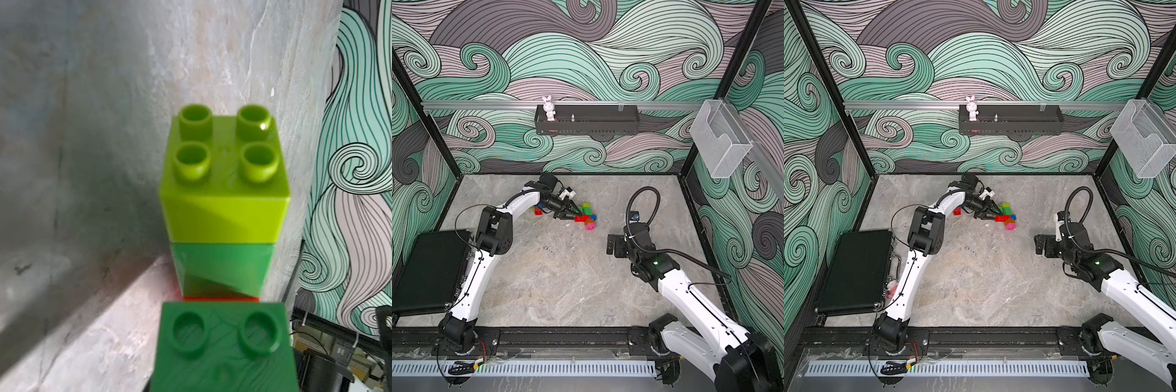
How far from the tips of my gripper is the dark green brick at (223, 372), in millimetres? Leave out the unit.
42
